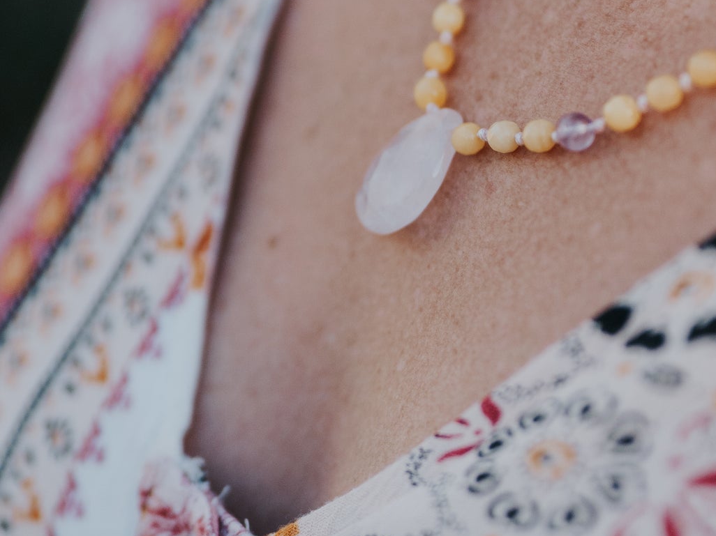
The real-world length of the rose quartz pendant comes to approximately 25 millimetres.
